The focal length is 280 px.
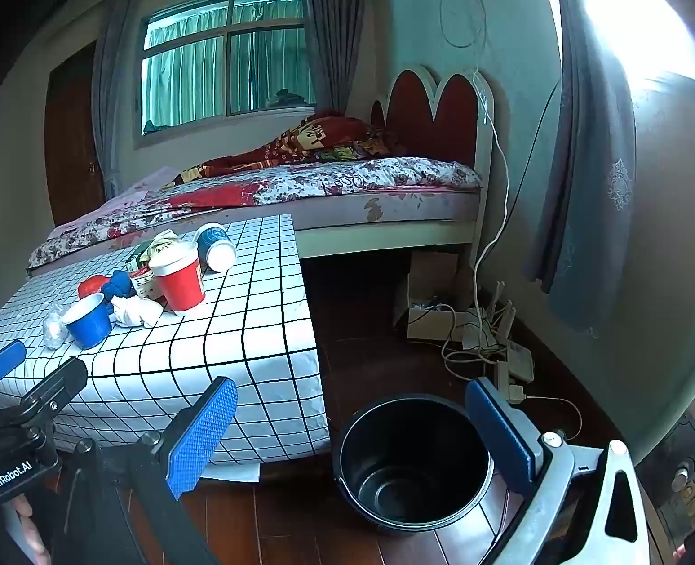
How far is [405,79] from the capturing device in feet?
4.10

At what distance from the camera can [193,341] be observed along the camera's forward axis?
0.27m

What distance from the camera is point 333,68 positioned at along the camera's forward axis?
1669 mm

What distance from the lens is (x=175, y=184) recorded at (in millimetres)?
1291

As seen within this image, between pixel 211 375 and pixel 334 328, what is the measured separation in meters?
0.72

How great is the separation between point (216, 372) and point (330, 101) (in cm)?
216.1

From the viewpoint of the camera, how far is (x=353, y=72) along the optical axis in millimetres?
1733

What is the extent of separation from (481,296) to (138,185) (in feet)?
7.15

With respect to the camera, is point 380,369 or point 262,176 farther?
point 262,176

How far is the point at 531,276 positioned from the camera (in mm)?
604

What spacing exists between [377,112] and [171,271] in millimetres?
2012

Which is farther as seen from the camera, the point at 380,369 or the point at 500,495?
the point at 380,369

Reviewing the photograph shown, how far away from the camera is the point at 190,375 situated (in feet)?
0.83

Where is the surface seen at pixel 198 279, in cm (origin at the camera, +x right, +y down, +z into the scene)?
(-19.1, -0.7, 31.8)

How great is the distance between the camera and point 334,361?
82.8cm

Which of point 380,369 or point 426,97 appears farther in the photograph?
point 426,97

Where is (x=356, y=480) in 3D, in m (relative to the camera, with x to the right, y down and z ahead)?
(0.017, 0.396, 0.451)

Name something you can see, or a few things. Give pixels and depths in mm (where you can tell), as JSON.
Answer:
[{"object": "black empty bucket", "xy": [413, 463], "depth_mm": 486}, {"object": "cardboard box", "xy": [430, 278], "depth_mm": 1065}, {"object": "power strip", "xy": [504, 364], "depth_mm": 689}, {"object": "grey curtain", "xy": [585, 170]}, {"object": "tipped blue cup", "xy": [218, 247], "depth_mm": 403}]
